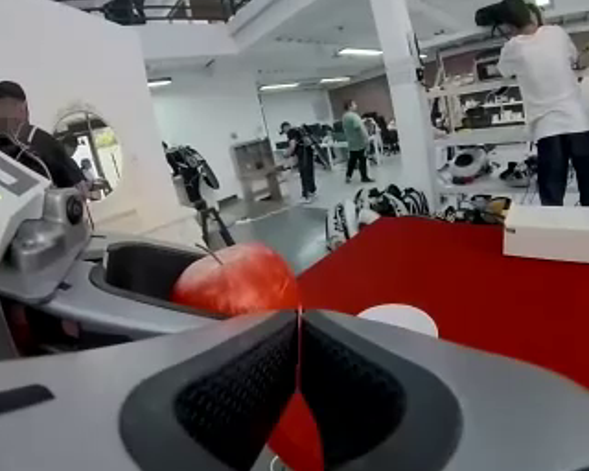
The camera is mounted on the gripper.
Query: Distance between the spot at x=236, y=118 and the spot at x=219, y=109 please
In cm, please. Roughly is fine.
Result: 36
Query: Tell me the distance from the viewpoint to the spot at x=278, y=168. In cm, please. Roughly is fine.
Result: 539
Query: Quick check: how far is the spot at x=179, y=74 from the spot at x=57, y=208, in cm? Roughly is fine.
Result: 532
Query: Checking: how far is the spot at x=179, y=74 from my camera right now, in cm? Roughly is fine.
Result: 423
Query: What is the distance between the camera and the spot at x=470, y=300, in cm? Roughly is fine.
Result: 47
Query: depth from camera for the spot at x=173, y=199
In cm, please. Roughly is fine.
Result: 191
Query: I need to know which of the spot at x=57, y=208 and the spot at x=236, y=118 is farther from the camera.
Result: spot at x=236, y=118
